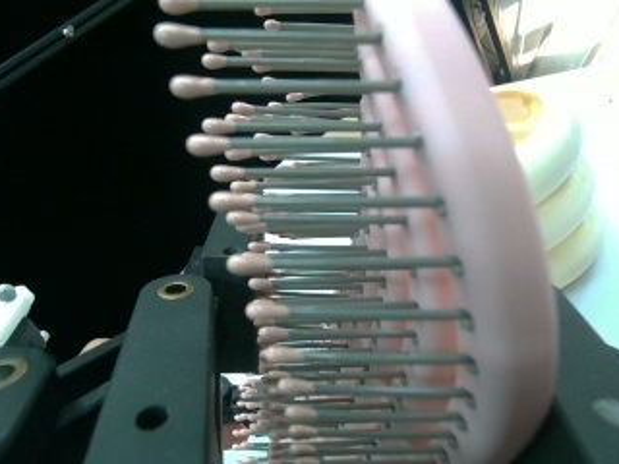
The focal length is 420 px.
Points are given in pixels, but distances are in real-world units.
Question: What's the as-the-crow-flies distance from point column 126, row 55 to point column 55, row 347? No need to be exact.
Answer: The vector from point column 126, row 55 to point column 55, row 347 has a length of 76 centimetres.

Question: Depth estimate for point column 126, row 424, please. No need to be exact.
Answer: The depth of point column 126, row 424 is 5 centimetres.

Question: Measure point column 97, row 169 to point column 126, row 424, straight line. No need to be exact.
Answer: The vector from point column 97, row 169 to point column 126, row 424 has a length of 114 centimetres.

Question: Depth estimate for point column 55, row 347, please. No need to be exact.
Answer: Point column 55, row 347 is at a depth of 105 centimetres.

